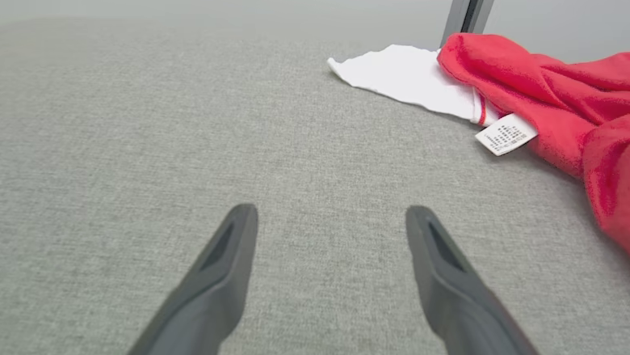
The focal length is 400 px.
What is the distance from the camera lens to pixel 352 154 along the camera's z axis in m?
0.241

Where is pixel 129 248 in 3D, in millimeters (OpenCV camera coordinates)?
(-82, 32, 181)

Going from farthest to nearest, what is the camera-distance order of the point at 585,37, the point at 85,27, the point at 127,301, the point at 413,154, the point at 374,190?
the point at 585,37 → the point at 85,27 → the point at 413,154 → the point at 374,190 → the point at 127,301

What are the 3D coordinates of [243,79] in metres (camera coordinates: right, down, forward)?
(-0.055, -0.076, 0.316)

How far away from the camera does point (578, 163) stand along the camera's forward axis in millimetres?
224

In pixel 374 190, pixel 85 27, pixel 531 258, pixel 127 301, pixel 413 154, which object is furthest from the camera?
pixel 85 27

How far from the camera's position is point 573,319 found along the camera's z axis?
0.162 m

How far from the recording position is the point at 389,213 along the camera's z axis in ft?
0.669

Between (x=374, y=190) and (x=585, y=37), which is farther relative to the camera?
(x=585, y=37)

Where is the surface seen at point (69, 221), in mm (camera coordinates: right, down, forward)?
(-114, 20, 192)

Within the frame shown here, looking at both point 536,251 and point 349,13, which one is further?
point 349,13

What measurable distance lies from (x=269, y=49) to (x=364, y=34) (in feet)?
1.277

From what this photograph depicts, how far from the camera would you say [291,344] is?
5.96 inches

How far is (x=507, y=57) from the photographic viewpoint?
29.2 centimetres

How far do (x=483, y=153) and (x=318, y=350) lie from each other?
6.67 inches

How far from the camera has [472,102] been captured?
0.956ft

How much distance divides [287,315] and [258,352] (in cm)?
1.8

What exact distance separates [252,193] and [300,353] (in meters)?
0.089

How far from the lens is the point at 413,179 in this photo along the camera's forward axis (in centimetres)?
22.6

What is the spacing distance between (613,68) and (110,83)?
0.364 metres

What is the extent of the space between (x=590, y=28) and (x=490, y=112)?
589 millimetres

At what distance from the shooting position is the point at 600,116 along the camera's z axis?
0.257 m
